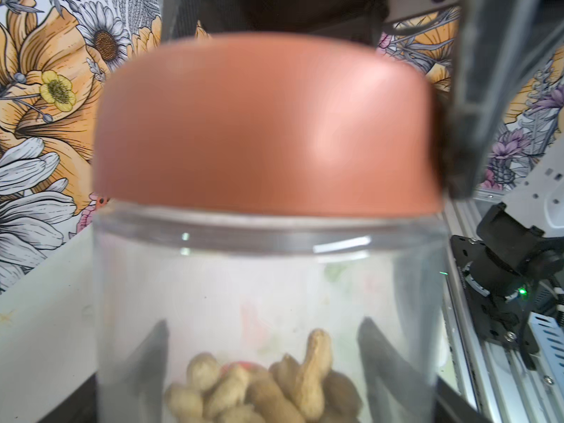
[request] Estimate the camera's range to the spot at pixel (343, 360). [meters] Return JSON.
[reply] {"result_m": 0.068}
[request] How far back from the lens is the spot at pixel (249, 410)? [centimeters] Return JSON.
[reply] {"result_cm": 6.2}
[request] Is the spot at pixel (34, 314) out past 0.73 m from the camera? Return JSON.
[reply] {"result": false}
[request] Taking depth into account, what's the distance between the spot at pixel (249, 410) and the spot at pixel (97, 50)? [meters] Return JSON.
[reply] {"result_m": 0.650}
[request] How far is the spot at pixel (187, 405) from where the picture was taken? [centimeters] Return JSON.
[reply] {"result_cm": 5.8}
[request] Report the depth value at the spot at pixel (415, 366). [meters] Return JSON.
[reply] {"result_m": 0.067}
